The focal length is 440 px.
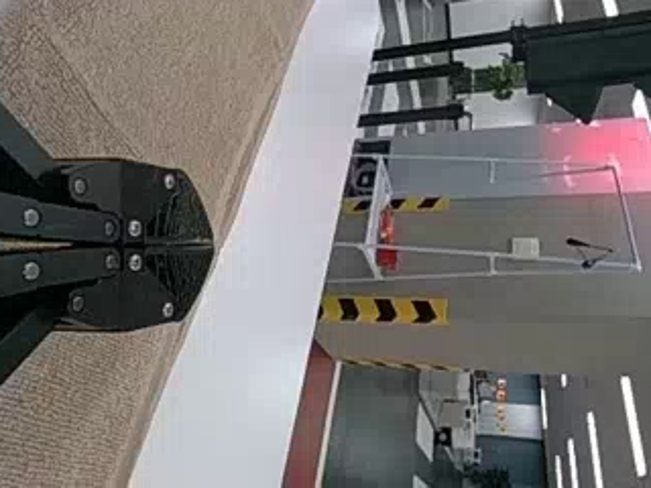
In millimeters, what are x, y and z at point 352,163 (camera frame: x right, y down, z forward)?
(175, -496, 2723)

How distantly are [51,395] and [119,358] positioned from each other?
3.4cm

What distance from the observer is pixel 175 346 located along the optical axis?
0.267 metres

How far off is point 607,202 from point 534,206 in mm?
338

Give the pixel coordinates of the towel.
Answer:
[188, 80]

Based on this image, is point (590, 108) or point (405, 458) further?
point (405, 458)

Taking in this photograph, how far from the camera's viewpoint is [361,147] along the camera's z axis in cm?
283.2

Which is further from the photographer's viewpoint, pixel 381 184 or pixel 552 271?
pixel 381 184

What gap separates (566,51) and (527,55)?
5.83 inches

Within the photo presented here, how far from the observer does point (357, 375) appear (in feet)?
11.595

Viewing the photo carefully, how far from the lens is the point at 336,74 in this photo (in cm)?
56.1

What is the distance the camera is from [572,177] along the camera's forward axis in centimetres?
220.2

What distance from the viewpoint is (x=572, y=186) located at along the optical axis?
2.175 metres

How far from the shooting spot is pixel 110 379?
0.721 feet

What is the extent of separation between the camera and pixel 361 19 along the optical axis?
0.659 metres

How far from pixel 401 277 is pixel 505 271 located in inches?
18.93

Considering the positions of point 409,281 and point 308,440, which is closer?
point 409,281

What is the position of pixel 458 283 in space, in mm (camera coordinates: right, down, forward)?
(641, 190, 2076)
